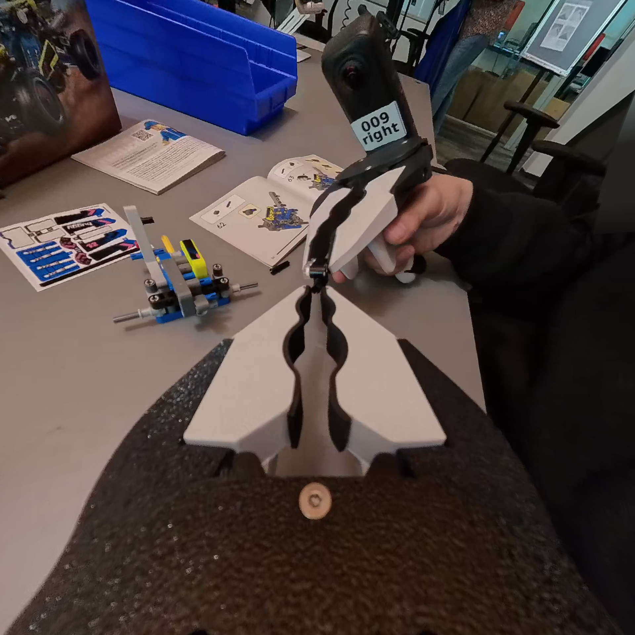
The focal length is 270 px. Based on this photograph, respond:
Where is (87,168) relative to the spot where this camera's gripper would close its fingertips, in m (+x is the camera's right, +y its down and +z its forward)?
(-0.244, -0.143, 0.130)

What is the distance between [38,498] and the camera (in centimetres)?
12.8

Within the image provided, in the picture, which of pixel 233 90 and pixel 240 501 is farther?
pixel 233 90

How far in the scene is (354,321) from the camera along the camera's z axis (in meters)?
0.11

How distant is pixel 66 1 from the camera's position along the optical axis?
0.793ft

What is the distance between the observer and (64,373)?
162mm

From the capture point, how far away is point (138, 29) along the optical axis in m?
0.34

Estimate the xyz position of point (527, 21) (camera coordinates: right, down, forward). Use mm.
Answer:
(2907, -4087, 3684)

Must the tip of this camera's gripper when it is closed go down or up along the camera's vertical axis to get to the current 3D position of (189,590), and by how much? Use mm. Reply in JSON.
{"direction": "down", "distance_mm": 55}

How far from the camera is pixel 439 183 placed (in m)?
0.23

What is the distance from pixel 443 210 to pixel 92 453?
0.29m

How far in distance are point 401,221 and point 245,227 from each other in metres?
0.17

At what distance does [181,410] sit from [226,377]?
0.048 feet

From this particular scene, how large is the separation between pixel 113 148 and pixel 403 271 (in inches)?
14.10

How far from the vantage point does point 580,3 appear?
1.09 m

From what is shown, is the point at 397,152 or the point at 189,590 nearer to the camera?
the point at 189,590

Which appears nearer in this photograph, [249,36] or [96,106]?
[96,106]

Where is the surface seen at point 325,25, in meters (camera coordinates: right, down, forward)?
(0.103, -3.697, 3.378)

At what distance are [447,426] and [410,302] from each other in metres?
0.22

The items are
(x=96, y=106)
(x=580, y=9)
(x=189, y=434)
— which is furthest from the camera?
(x=580, y=9)

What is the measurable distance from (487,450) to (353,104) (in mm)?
254

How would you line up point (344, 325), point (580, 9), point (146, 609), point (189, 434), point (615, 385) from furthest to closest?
1. point (580, 9)
2. point (615, 385)
3. point (344, 325)
4. point (189, 434)
5. point (146, 609)

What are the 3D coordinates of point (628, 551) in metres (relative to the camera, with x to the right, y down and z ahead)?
(0.164, 0.123, 0.140)

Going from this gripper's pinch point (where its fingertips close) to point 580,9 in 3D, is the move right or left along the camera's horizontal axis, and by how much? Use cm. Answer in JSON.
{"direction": "right", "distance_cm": 108.4}

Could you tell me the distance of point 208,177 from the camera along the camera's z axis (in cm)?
32.6

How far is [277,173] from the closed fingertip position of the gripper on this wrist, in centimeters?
26.9

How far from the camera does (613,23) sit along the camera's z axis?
9.520 ft
